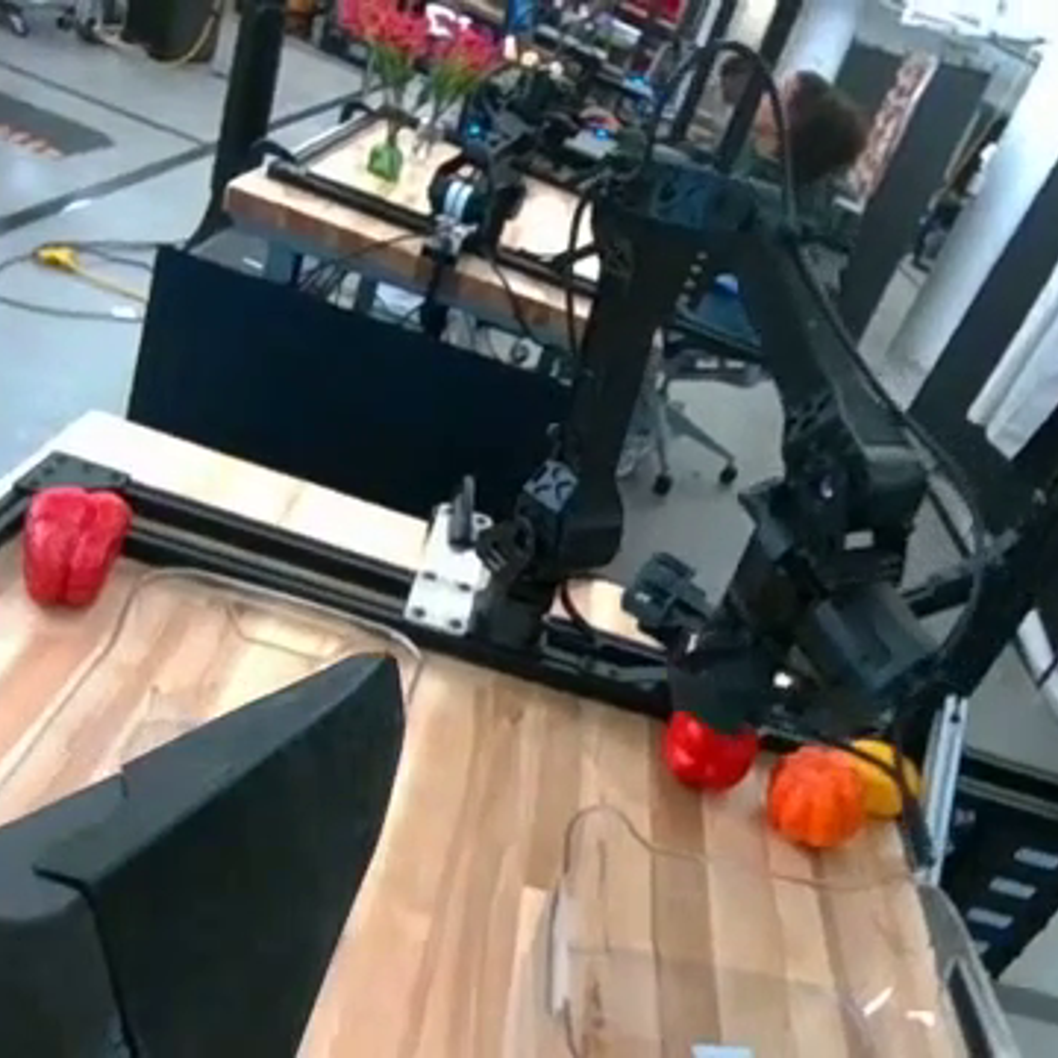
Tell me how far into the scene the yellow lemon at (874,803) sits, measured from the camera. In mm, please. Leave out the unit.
765
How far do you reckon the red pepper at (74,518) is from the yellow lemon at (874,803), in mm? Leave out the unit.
623
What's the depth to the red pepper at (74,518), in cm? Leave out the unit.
64.0
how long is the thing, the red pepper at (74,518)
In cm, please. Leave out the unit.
7.8
